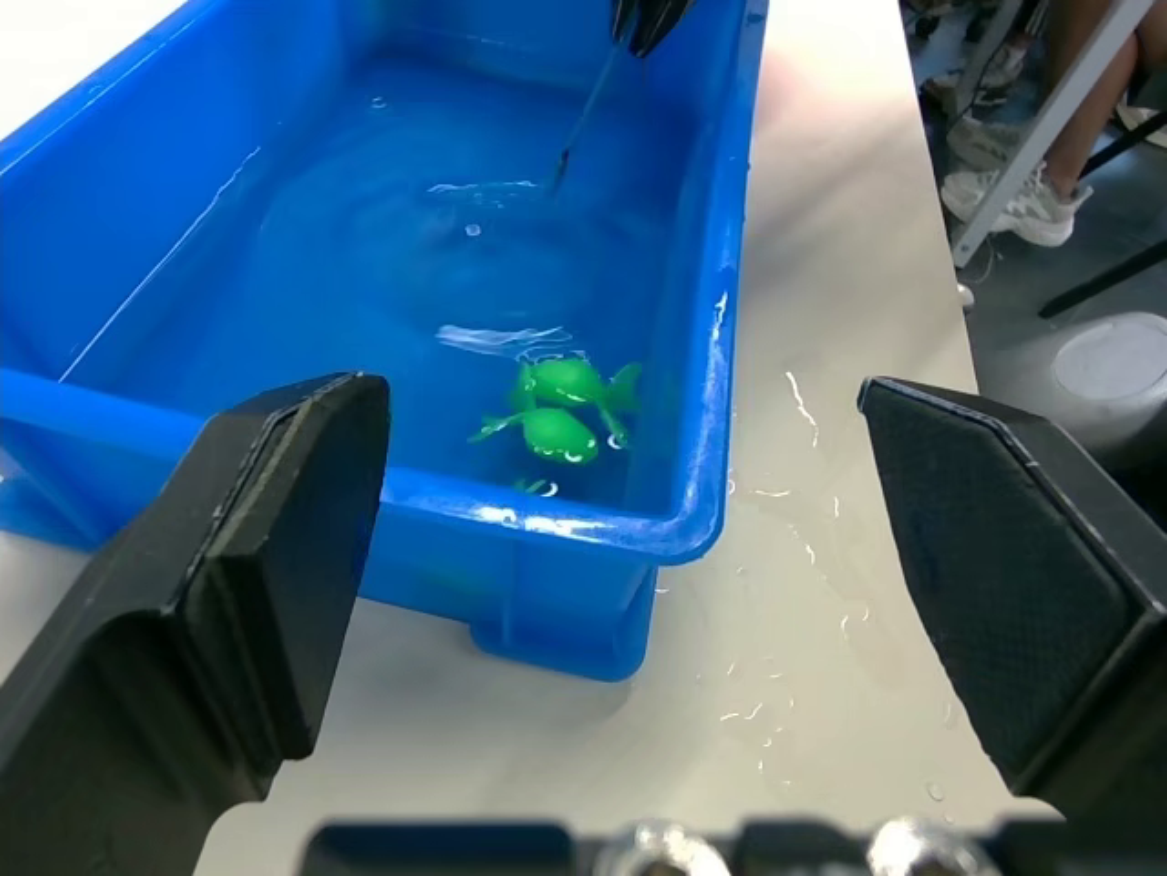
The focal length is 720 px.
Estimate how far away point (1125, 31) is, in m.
0.983
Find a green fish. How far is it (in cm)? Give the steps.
Pixel: (557, 382)
Edge pixels: (522, 366), (635, 407)
Size in pixels = sqrt((635 - 522)**2 + (407 - 366)**2) = 120 px
Real size ~ 3.5 cm
Depth = focal length * real size / size in pixels = 720 * 3.5 / 120 = 21.0 cm
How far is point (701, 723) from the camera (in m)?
0.174
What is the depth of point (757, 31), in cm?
22.6
